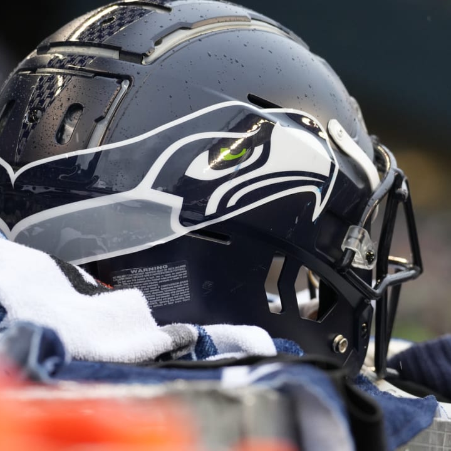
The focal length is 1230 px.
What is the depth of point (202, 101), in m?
0.807
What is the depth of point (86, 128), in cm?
79.3
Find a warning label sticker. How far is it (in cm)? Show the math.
Pixel: (157, 282)
Opposite edges: (110, 275), (190, 285)
Apparent size = sqrt((190 - 110)**2 + (285 - 275)**2) = 81 px
Physical size ~ 5.1 cm
Distance from the camera = focal length * physical size / apparent size = 1230 * 5.1 / 81 = 77.4 cm
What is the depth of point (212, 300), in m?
0.801
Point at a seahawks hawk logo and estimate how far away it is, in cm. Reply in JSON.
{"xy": [177, 181], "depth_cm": 78.8}
